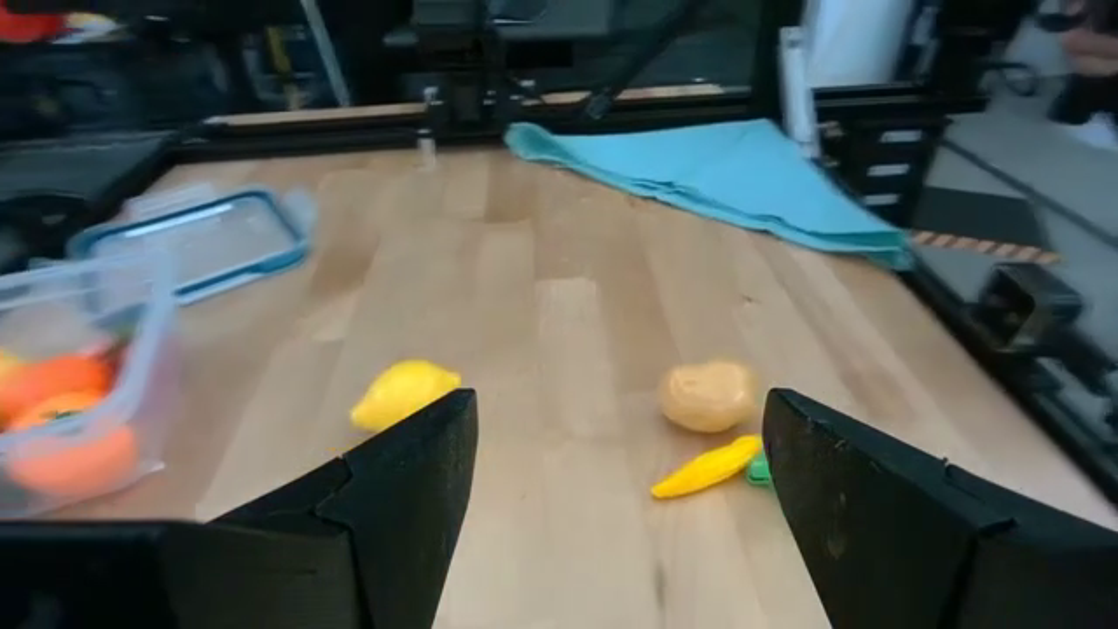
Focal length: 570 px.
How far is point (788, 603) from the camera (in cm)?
24.6
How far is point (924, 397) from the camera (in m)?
0.34
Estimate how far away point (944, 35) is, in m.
0.68
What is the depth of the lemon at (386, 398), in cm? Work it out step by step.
Physical size ≈ 5.6 cm
Edges: (352, 419), (441, 367)
Size in the image = √((441 − 352)² + (419 − 367)²) = 103 px
Depth = focal length × physical size / size in the image = 570 × 5.6 / 103 = 31.0 cm
